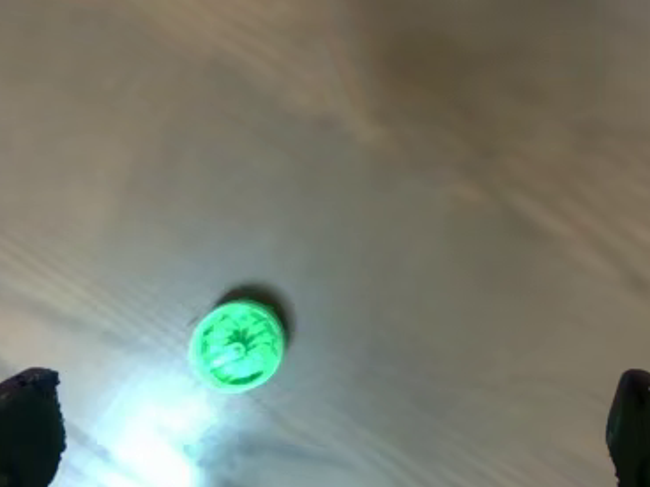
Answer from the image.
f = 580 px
(1) Tell me the width of the green disc in the real world.
Solution: 6 centimeters
